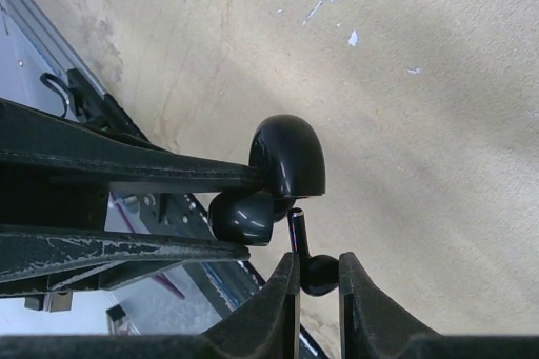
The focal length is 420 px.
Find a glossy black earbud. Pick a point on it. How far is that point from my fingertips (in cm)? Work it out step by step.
Where the fingertips would meet: pixel (320, 259), depth ≈ 15.0 cm
Glossy black earbud: pixel (240, 214), depth ≈ 13.4 cm
Ahead = object depth - fingertip depth = 13.4 - 15.0 = -1.6 cm
Right of the fingertips ≈ -2.6 cm
Down from the fingertips ≈ -1.6 cm
Distance = sqrt(ahead^2 + right^2 + down^2) = sqrt((-1.6)^2 + (-2.6)^2 + (-1.6)^2) = 3.4 cm
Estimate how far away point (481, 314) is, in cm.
21.5
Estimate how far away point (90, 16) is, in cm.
39.8
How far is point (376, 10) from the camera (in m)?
0.185
